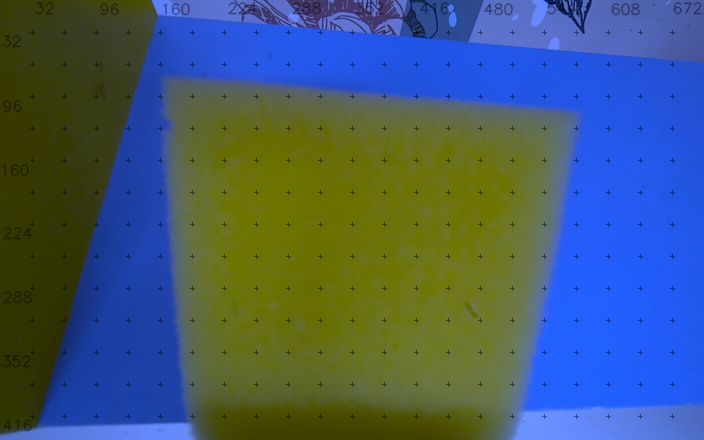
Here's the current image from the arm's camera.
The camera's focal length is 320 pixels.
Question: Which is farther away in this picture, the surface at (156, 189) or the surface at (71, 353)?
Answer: The surface at (156, 189)

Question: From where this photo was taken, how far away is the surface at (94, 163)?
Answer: Approximately 5.3 inches

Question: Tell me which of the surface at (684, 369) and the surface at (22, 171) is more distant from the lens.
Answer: The surface at (684, 369)

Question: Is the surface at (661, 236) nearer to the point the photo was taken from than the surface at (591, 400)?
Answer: Nope

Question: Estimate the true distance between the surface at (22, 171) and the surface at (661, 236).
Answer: Approximately 10.9 inches

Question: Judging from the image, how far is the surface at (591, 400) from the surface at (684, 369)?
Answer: Approximately 1.9 inches

